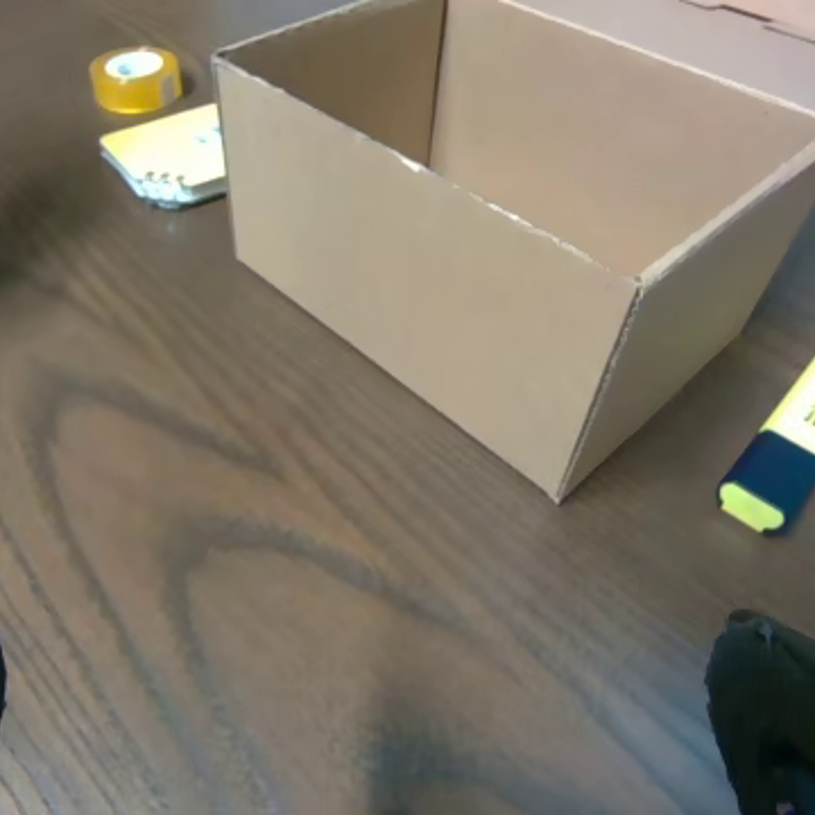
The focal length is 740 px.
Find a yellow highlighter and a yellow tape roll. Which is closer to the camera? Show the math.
Yellow highlighter: at (768, 485), depth ≈ 25.2 cm
Yellow tape roll: at (134, 71), depth ≈ 45.2 cm
Comparison: 25.2 < 45.2
Closer: yellow highlighter
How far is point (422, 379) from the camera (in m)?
0.288
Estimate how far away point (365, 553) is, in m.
0.251
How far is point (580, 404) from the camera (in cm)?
22.7
